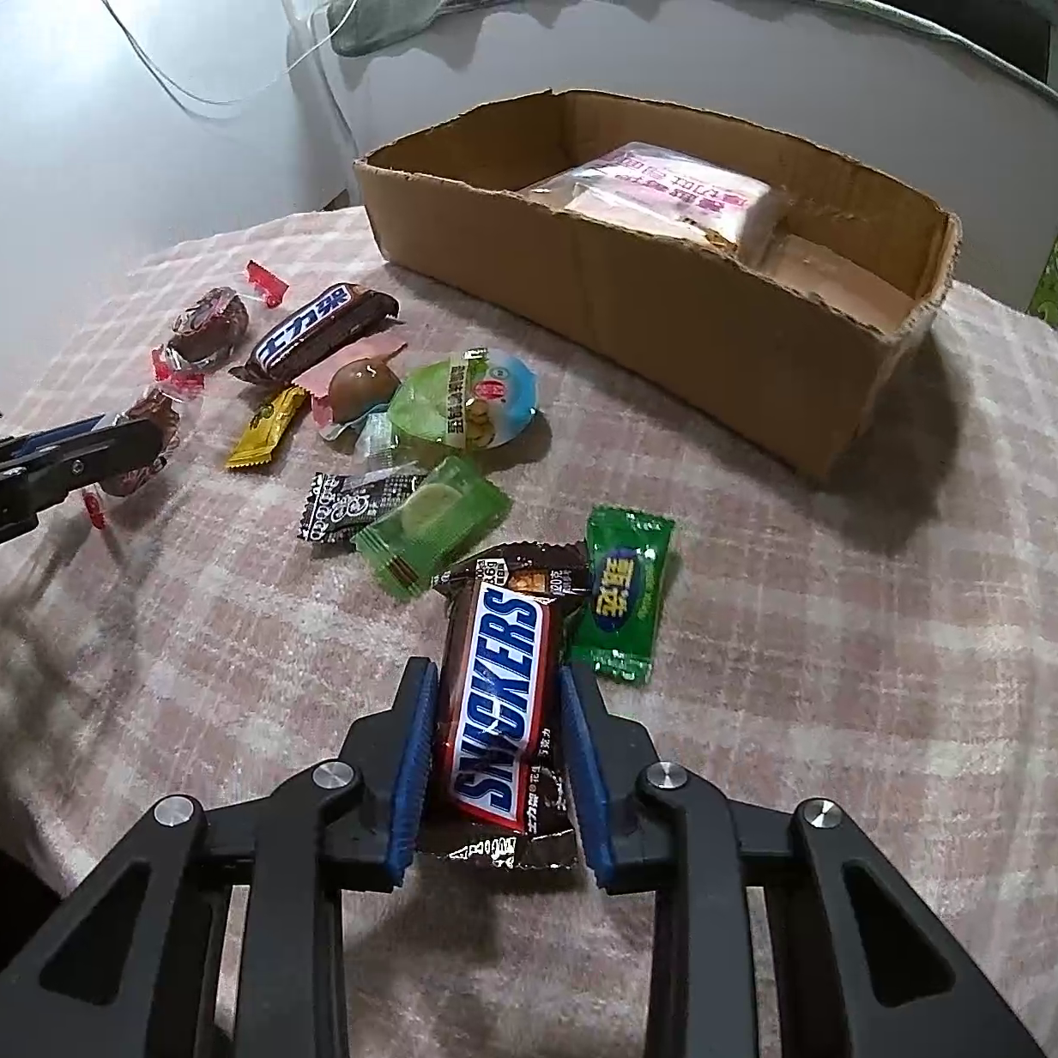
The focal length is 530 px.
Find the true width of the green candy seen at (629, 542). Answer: ~1.8 centimetres
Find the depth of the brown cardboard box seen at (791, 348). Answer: ~12.0 centimetres
